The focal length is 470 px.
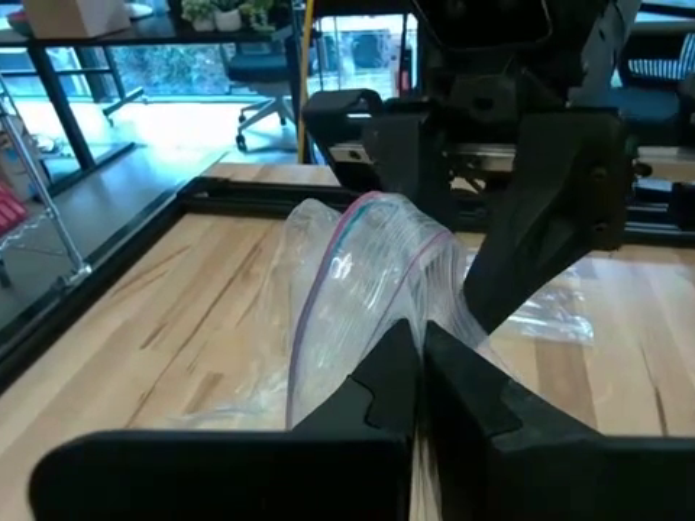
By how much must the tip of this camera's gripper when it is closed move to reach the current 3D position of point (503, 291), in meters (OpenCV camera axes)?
(0.034, -0.010, 0.035)

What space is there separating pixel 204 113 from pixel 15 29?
1557 mm

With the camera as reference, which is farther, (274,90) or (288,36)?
(274,90)

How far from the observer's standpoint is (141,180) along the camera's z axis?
107.79 inches

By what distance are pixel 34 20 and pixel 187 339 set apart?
2.08m

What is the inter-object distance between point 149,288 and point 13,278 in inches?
70.30

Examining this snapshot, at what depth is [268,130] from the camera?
123.79 inches

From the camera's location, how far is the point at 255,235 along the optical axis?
0.65m

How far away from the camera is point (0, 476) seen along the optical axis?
1.254ft

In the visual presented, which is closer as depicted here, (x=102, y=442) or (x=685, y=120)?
(x=102, y=442)

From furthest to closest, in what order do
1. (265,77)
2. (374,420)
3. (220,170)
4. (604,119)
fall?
(265,77) > (220,170) > (604,119) > (374,420)

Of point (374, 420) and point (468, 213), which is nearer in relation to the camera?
point (374, 420)

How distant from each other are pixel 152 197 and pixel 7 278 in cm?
80.1

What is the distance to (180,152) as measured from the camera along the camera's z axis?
9.941 feet

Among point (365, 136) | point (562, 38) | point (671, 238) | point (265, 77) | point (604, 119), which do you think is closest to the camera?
point (604, 119)

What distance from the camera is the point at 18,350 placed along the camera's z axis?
1.566 feet

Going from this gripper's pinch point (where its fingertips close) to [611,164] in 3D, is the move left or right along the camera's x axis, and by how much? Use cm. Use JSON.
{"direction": "right", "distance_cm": 6.5}

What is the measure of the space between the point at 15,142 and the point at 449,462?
69.48 inches

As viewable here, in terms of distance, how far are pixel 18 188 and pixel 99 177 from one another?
66.4 cm

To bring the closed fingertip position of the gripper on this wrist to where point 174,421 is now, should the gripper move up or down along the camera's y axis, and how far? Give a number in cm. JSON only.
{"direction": "down", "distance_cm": 12.1}

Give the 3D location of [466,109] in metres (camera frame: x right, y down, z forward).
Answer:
(0.045, -0.058, 0.177)

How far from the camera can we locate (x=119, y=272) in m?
0.60

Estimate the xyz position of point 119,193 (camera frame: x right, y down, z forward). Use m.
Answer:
(-1.245, -0.368, 2.611)

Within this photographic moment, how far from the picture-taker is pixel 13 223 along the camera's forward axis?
147.8cm

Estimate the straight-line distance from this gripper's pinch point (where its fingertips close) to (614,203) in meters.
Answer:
0.09

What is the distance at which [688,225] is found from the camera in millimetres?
160

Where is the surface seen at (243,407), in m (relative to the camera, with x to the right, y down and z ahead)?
(-0.091, 0.130, 0.418)
